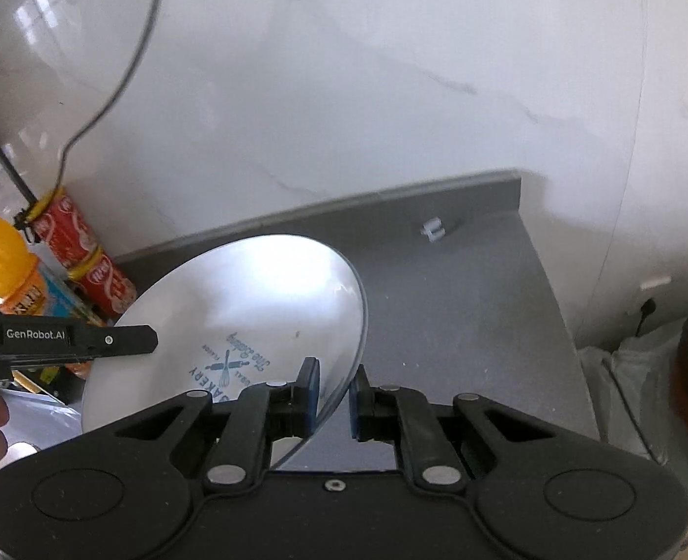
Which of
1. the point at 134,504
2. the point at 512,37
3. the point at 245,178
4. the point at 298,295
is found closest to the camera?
the point at 134,504

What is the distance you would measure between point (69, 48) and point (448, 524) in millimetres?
458

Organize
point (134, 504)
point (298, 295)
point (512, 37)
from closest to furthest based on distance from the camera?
point (134, 504)
point (298, 295)
point (512, 37)

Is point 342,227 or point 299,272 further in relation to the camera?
point 342,227

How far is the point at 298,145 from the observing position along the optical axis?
1.167ft

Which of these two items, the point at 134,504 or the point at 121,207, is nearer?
the point at 134,504

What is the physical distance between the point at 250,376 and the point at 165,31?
0.31 meters

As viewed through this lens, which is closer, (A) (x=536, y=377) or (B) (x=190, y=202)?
(A) (x=536, y=377)

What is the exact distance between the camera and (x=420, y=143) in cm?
34.9

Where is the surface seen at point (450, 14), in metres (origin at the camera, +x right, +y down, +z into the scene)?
(0.094, -0.229, 0.244)

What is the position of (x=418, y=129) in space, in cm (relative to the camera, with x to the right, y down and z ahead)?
(7.5, -15.0, 33.7)

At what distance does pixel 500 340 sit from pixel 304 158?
26.4 centimetres

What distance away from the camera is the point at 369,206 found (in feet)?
1.29

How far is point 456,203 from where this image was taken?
15.05 inches

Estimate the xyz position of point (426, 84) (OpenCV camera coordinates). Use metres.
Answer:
(0.078, -0.182, 0.300)

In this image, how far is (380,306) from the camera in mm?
358

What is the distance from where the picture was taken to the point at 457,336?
31.4cm

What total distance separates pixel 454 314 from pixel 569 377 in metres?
0.12

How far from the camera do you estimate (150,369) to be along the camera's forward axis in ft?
0.60

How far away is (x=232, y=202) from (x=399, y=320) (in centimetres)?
23.7

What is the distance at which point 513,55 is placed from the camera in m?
0.27

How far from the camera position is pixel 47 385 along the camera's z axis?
1.171ft

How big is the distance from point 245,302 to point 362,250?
0.764ft
